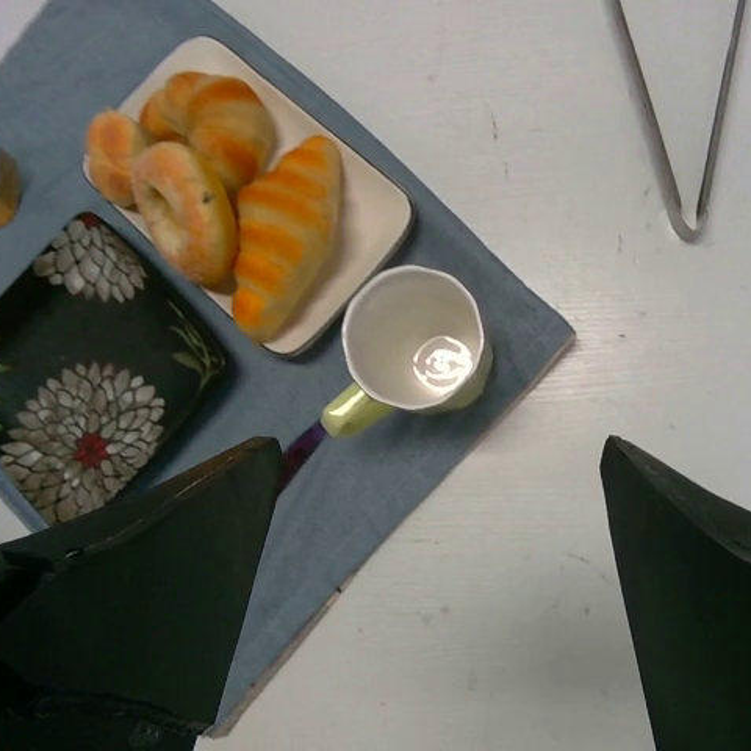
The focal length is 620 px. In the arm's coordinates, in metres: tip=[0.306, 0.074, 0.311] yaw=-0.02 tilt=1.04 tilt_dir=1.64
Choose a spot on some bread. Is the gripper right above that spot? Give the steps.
Bread: pixel (183, 208)
Spot straight below the gripper: (518, 466)
Gap right in the picture: about -0.215 m
Gap up in the picture: about 0.166 m
Picture right, in the arm's axes = (cos(yaw), sin(yaw)) = (cos(-0.02), sin(-0.02)) = (1.000, -0.020)
Picture up, in the arm's axes = (-sin(yaw), cos(yaw)) = (0.020, 1.000)
Move = gap right * picture right + gap up * picture up = -0.215 * (1.000, -0.020) + 0.166 * (0.020, 1.000) = (-0.212, 0.170) m
New position = tip + move = (0.306, 0.074) + (-0.212, 0.170) = (0.094, 0.244) m
Length of the move = sqrt((-0.212)^2 + 0.170^2) = 0.272 m
Lined up (within 0.02 m)? 0.272 >= 0.02, so no
